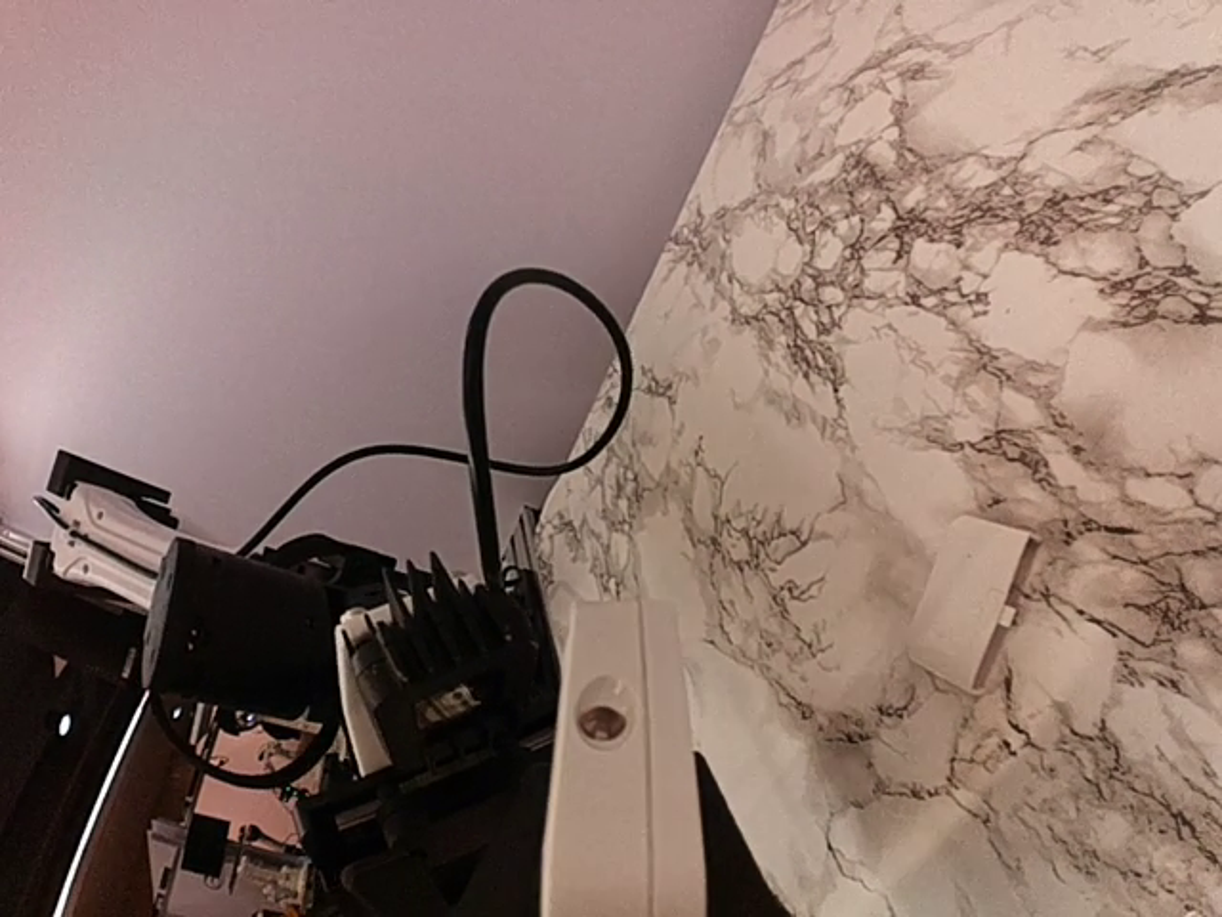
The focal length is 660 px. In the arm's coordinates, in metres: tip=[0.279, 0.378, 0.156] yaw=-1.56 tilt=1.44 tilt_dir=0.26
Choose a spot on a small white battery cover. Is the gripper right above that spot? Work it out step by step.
Small white battery cover: at (961, 621)
Going straight down, the gripper lands at: (1054, 801)
Error right in the picture ≈ -0.006 m
Error up in the picture ≈ 0.067 m
Picture right, in the arm's axes = (cos(yaw), sin(yaw)) = (cos(-1.56), sin(-1.56)) = (0.011, -1.000)
Picture up, in the arm's axes = (-sin(yaw), cos(yaw)) = (1.000, 0.011)
Move = error right · picture right + error up · picture up = -0.006 · (0.011, -1.000) + 0.067 · (1.000, 0.011) = (0.067, 0.007) m
New position = tip + move = (0.279, 0.378) + (0.067, 0.007) = (0.346, 0.385) m
Length of the move = √(0.067² + 0.007²) = 0.067 m
Lined up (within 0.02 m)? 0.067 ≥ 0.02, so no
